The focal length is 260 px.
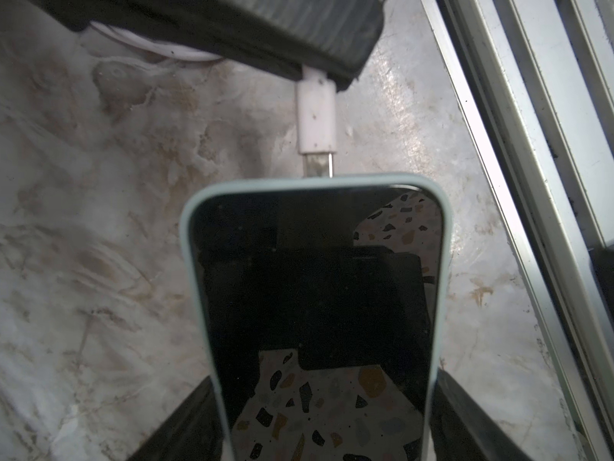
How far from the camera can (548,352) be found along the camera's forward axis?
134 mm

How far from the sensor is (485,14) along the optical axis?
5.57 inches

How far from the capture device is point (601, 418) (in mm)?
132

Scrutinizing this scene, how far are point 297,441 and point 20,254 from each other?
198 millimetres

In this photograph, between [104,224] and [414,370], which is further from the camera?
[104,224]

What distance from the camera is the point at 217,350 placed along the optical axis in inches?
3.04

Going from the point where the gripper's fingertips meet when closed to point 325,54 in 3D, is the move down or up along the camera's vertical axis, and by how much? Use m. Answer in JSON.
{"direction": "up", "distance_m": 0.091}

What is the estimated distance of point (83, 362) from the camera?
16.6 centimetres

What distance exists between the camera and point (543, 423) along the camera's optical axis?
134 millimetres

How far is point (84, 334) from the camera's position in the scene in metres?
0.166

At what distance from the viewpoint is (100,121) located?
0.166 metres

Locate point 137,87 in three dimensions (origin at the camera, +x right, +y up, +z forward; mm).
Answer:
(-99, 79, 164)

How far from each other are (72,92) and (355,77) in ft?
0.616

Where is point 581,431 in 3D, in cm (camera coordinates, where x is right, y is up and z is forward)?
(15.9, -10.8, 13.2)

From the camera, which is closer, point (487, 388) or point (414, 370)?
point (414, 370)

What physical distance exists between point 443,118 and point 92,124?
207 mm

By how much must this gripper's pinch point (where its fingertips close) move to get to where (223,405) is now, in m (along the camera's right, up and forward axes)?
(-0.033, 0.002, -0.012)

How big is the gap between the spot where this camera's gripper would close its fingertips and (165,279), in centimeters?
11.7

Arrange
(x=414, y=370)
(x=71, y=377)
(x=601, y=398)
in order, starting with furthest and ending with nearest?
(x=71, y=377), (x=601, y=398), (x=414, y=370)

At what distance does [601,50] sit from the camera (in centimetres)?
13.4

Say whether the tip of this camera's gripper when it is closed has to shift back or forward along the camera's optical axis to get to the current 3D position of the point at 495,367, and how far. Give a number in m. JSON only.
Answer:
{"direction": "forward", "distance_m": 0.045}

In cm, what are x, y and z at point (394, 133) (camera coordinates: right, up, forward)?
(5.1, 5.2, 14.6)

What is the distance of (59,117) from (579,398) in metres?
0.343

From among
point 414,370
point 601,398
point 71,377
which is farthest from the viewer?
point 71,377

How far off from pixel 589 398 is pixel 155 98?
302 mm

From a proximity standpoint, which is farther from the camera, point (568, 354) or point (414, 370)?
point (568, 354)

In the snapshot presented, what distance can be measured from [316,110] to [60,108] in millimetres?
184
